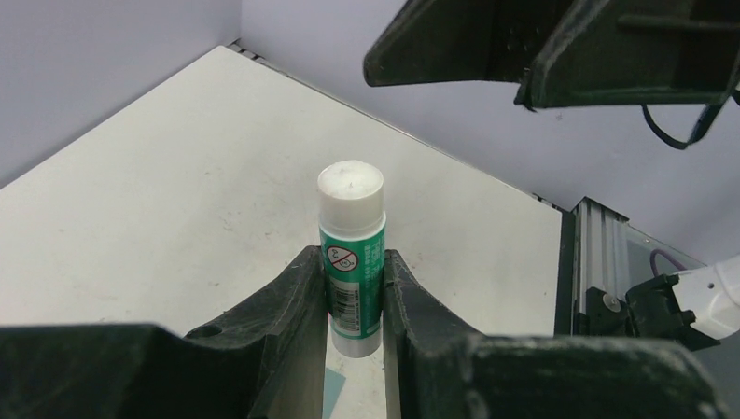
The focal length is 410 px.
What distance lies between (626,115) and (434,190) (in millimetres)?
328

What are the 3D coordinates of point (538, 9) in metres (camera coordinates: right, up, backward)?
(0.079, 0.093, -0.188)

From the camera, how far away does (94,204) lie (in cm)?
48.6

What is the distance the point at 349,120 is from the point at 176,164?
29.8 cm

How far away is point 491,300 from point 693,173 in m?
0.423

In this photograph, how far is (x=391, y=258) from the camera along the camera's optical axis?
128mm

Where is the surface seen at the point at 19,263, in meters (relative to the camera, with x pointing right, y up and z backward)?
(-0.372, -0.057, -0.421)

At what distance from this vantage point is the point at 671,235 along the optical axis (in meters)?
0.753

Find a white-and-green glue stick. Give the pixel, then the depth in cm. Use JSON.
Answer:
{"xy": [351, 254], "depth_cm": 11.4}

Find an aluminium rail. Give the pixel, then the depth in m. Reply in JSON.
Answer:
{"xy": [596, 254], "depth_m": 0.687}

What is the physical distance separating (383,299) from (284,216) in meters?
0.477

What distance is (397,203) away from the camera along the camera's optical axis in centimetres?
62.7

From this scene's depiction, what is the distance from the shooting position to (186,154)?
0.572 metres

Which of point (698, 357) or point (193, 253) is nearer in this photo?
point (193, 253)

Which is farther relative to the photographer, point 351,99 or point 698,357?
point 351,99

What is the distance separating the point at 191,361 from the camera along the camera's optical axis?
0.032 metres

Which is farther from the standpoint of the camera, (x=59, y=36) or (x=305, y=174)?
(x=305, y=174)

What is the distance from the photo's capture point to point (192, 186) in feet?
1.781

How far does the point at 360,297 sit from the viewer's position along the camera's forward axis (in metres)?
0.095
